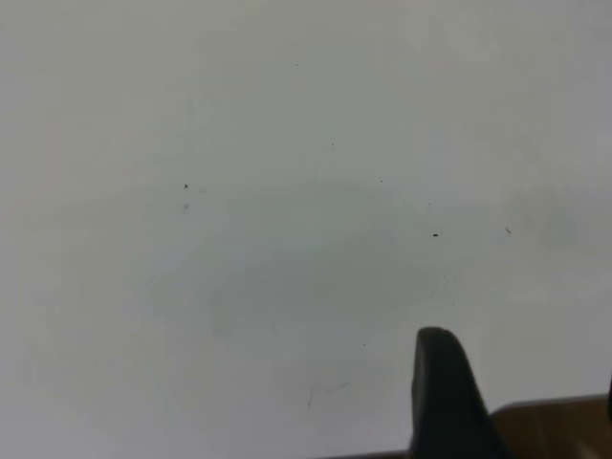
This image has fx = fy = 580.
Question: How far is point <72, 192> from me, looking through this camera? Report lengths in metres.
Answer: 0.494 m

Question: How far is point <326, 398> from me, looking through this camera? Report lengths in metres.
Answer: 0.410 m

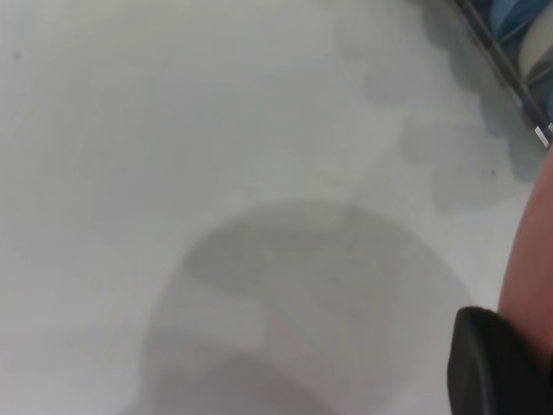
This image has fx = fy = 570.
Question: How far is point <281, 52> from me, looking through this camera? Report lengths in metres.
Answer: 0.326 m

Question: How far is point <208, 291> from me, looking through this camera? Report lengths in metres.
Answer: 0.248 m

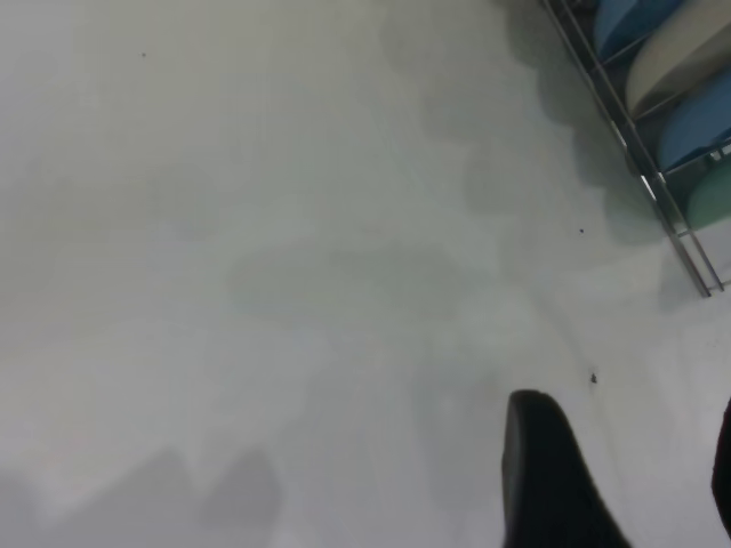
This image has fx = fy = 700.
Question: How far is point <51, 210> from me, looking through this camera? Report lengths in metres.
Answer: 0.218 m

Question: How far is point <388, 187> from me, looking through this camera? Report lengths in metres.
Answer: 0.298 m

